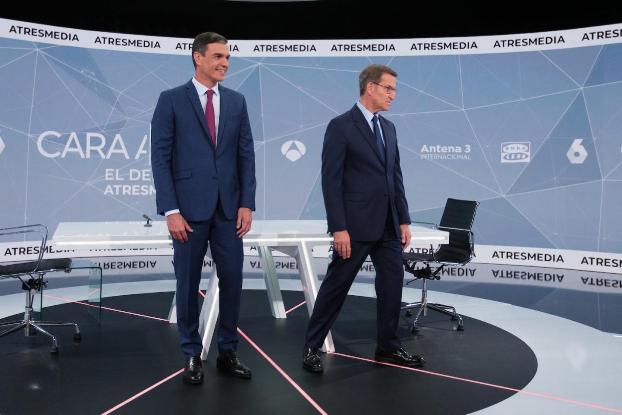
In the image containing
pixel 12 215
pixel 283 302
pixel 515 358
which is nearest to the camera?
pixel 515 358

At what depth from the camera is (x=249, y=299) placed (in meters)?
4.96

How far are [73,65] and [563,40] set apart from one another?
6442 millimetres

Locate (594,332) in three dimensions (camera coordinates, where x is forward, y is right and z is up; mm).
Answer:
(3951, 2024, -891)

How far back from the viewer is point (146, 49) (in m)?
7.63

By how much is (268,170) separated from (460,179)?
8.84 ft

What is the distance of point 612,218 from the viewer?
703 centimetres

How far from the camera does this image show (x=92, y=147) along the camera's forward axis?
24.1 feet

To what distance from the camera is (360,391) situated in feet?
8.73

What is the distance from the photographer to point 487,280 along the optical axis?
6312 millimetres

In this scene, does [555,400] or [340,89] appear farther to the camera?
[340,89]

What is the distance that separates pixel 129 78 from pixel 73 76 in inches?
27.8

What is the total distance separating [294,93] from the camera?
7.91 metres

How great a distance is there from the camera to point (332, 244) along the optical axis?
3.48 meters

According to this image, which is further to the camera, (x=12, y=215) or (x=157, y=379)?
(x=12, y=215)

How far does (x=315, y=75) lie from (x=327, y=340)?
527 cm

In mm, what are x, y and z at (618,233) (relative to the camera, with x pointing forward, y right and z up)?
(6984, 3881, -325)

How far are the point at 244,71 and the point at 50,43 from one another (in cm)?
252

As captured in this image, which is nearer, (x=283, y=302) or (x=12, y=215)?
(x=283, y=302)

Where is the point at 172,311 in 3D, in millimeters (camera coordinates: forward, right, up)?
(4043, -1015, -759)

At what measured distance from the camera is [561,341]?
3703 mm

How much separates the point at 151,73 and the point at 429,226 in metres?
4.43

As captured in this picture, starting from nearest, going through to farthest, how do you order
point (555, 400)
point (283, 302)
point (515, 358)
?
point (555, 400), point (515, 358), point (283, 302)
